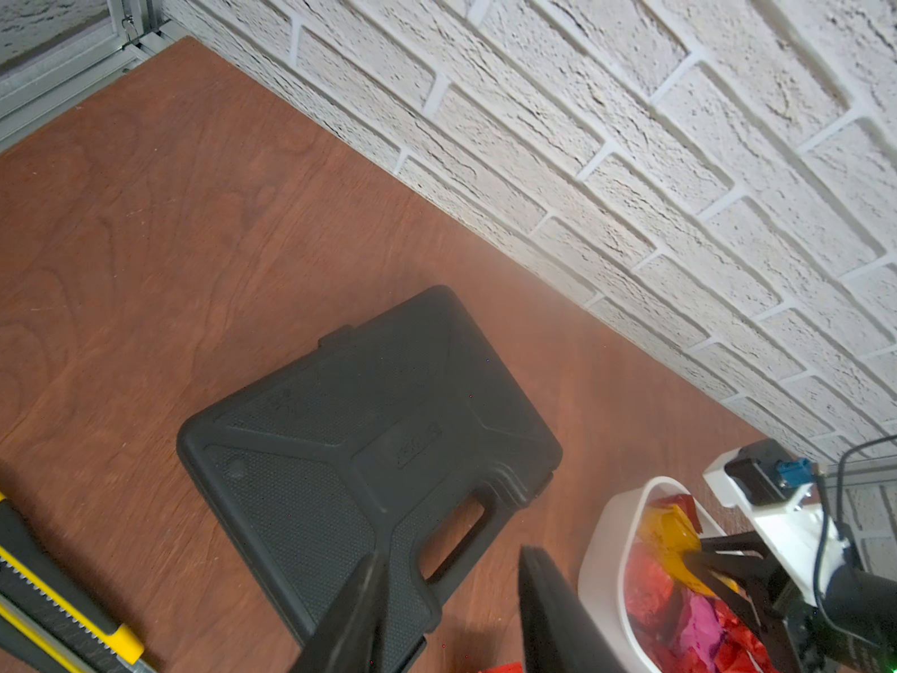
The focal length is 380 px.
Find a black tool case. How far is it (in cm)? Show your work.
Position in the image: (332, 461)
Opposite edges: (254, 573), (525, 398)
Size in pixels = √((525 − 254)² + (573 − 398)²) = 323 px
Physical size ≈ 22.5 cm
Depth = focal length × physical size ÷ size in pixels = 380 × 22.5 ÷ 323 = 26.5 cm
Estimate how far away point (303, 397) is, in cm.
25.1
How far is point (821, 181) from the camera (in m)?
0.370
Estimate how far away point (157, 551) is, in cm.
24.1
